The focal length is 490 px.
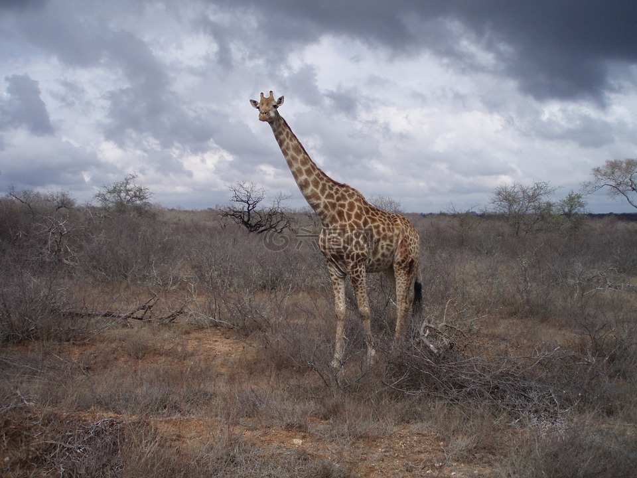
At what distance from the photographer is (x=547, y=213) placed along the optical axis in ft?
66.1

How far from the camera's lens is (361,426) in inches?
165

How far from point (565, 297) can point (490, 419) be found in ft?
19.2

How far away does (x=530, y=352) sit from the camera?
6109mm

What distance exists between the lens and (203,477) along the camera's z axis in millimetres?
3420

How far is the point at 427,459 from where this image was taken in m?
3.81

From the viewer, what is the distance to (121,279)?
10.1 m

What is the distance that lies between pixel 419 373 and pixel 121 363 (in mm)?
3690

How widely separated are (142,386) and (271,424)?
1.49 metres

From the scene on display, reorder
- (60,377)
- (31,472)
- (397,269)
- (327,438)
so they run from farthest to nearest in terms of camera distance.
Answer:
(397,269)
(60,377)
(327,438)
(31,472)

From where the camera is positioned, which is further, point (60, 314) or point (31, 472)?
point (60, 314)

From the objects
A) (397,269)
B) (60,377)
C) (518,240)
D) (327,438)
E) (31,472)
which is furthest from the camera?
(518,240)

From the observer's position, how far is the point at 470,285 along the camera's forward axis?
380 inches

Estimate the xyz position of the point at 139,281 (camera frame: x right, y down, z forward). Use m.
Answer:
(-3.69, 0.87, 10.02)

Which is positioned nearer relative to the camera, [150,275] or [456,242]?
[150,275]

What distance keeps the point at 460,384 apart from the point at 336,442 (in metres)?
1.50

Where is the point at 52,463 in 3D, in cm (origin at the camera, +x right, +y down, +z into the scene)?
(-191, 161, 349)

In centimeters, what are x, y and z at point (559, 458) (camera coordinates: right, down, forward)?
(168, 153, 339)

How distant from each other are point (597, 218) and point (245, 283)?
41.6 meters

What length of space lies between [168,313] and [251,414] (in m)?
4.26

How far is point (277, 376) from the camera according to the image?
222 inches

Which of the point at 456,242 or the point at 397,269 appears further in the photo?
the point at 456,242

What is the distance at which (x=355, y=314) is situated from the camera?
7.25 metres
